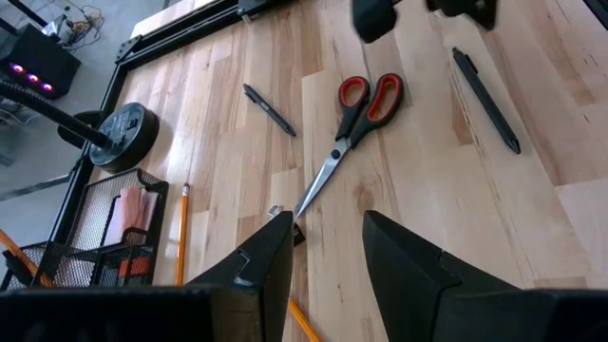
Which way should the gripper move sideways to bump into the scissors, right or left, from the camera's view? right
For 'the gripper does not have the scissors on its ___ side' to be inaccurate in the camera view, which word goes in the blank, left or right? right
